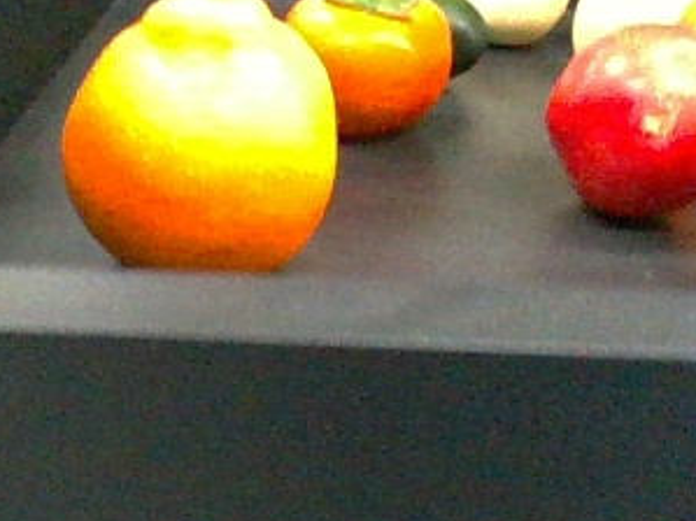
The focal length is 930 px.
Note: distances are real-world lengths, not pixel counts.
The Euclidean distance from the spot at pixel [171, 501] to the spot at pixel [448, 226] measures two hundred thirty-three millimetres.
Of the spot at pixel [212, 133] and the spot at pixel [448, 226], the one with the larger depth is the spot at pixel [448, 226].
In camera coordinates, the spot at pixel [669, 119] has a depth of three hundred sixty-two millimetres.
The spot at pixel [524, 191] is more remote from the camera than the spot at pixel [520, 375] by two hundred sixty-two millimetres.
The straight-line distance between the spot at pixel [212, 133] and the spot at pixel [206, 387] is one hundred twenty millimetres.
The estimated depth of the spot at pixel [171, 501] from the camera is one hundred sixty-three millimetres.
